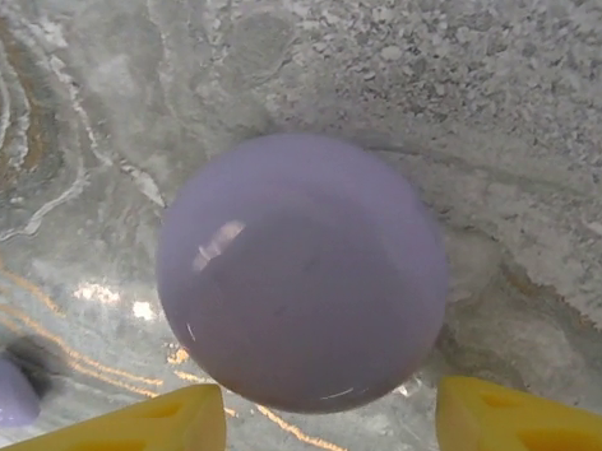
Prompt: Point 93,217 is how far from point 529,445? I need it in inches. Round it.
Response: approx 3 inches

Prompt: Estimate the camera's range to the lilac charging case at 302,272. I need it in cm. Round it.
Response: Roughly 8 centimetres.

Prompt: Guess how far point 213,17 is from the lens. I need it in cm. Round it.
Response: 9 centimetres from the camera.

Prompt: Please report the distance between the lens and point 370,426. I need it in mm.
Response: The camera is 106 millimetres from point 370,426.

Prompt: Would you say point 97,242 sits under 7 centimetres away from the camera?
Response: No

